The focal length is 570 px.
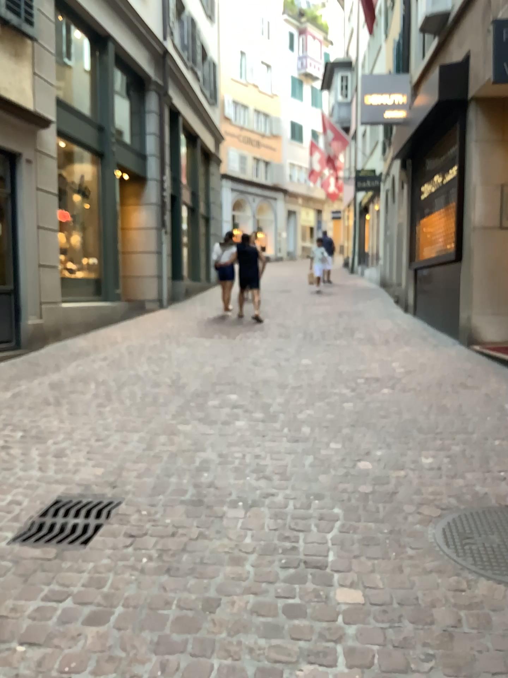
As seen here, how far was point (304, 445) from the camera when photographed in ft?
12.0

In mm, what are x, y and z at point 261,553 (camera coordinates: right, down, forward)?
(37, 917, 2373)

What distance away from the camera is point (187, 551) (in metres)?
2.41

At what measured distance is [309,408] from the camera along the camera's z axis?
4453mm

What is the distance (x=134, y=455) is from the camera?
3.52 m

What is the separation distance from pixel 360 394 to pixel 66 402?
2397 millimetres

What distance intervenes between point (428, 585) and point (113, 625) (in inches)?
44.9

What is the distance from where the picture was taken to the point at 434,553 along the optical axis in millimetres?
2346

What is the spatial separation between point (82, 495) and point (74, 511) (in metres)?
0.18

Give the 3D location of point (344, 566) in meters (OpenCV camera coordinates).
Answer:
(0.36, 0.93, 2.26)

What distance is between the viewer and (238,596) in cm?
210

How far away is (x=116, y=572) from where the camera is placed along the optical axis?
2273 mm

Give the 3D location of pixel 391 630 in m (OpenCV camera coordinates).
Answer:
(0.46, 0.99, 1.90)

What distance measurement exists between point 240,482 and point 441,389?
2.44 metres

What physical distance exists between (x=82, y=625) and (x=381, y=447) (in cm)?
213

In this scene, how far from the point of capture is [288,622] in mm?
1952

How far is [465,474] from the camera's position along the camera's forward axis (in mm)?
3145
